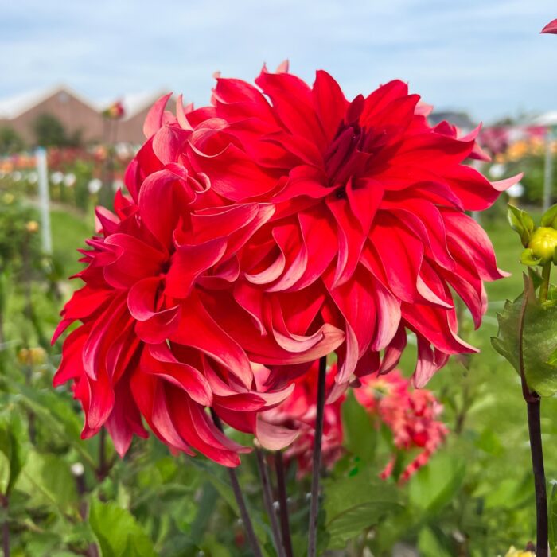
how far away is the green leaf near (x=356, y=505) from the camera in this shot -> About 86.4 cm from the camera.
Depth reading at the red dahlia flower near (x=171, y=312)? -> 63.4 cm.
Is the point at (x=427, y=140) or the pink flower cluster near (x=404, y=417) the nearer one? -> Pretty sure it's the point at (x=427, y=140).
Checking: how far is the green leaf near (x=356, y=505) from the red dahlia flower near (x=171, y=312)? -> Somewhere around 30.3 cm.
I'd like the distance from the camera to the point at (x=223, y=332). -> 63.9 cm.
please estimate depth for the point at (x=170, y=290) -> It's about 64.8 cm away.
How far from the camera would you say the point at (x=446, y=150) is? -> It's about 68.1 cm away.
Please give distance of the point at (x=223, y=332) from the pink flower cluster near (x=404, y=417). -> Just about 53.5 cm.
